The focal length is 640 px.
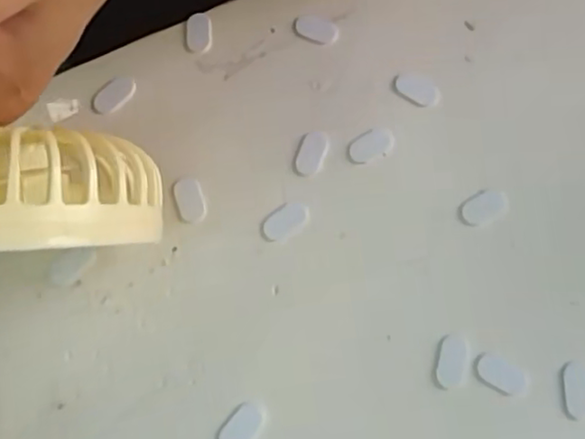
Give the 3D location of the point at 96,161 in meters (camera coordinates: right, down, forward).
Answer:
(-0.061, -0.019, 0.205)

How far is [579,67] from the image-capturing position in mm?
254

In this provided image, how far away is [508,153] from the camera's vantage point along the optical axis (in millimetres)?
248

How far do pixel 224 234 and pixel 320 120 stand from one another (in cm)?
5.8

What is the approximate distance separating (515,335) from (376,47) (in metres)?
0.124

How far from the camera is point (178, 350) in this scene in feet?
0.799

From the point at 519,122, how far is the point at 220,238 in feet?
0.417

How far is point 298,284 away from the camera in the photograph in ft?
0.803

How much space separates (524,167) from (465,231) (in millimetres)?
35

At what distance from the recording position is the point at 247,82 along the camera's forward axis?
0.259 metres

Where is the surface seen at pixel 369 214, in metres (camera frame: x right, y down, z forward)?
(0.030, -0.002, 0.246)

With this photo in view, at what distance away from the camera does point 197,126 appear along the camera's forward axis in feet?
0.843

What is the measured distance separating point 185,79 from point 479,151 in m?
0.123

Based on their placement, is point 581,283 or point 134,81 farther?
point 134,81

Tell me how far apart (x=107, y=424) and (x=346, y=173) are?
122mm

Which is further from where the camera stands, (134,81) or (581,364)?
(134,81)

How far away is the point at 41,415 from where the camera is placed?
0.241 m

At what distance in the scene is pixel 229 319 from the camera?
0.802 feet

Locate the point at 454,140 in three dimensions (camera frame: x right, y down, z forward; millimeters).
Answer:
(64, -31, 249)

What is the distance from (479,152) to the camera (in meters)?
0.248
